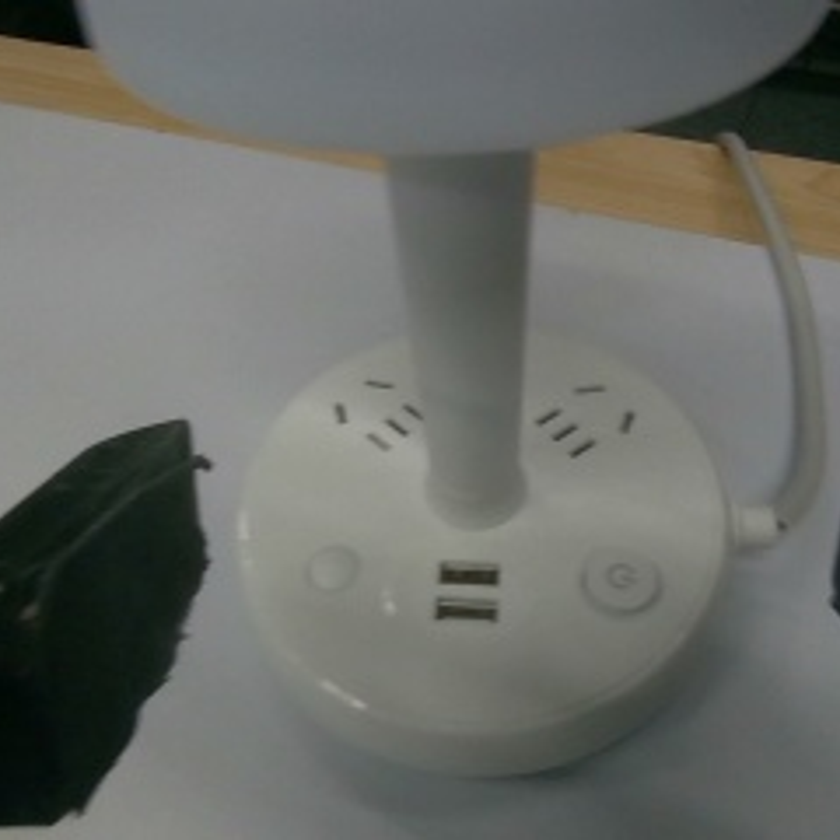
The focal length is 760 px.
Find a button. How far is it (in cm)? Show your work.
Position in the image: (624, 579)
Edge pixels: (582, 581), (659, 581)
Span in pixels = 659 - 582 = 77 px
Physical span ≈ 1.7 cm
Depth = focal length * physical span / span in pixels = 760 * 1.7 / 77 = 16.8 cm
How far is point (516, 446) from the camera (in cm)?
16.3
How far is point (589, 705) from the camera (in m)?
0.147
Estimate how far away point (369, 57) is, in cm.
7.6
